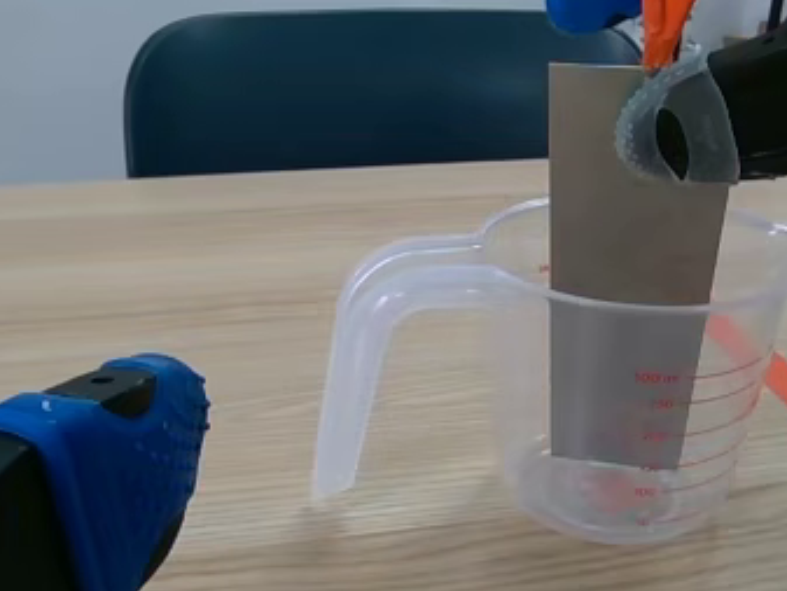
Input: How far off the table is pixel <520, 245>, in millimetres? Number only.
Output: 82
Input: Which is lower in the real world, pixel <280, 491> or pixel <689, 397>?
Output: pixel <280, 491>
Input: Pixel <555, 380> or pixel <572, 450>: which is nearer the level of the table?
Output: pixel <572, 450>
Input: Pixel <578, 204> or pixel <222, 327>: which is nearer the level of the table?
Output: pixel <222, 327>
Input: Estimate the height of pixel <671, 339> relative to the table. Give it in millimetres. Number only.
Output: 78
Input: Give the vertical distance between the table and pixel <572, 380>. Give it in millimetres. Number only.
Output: 61
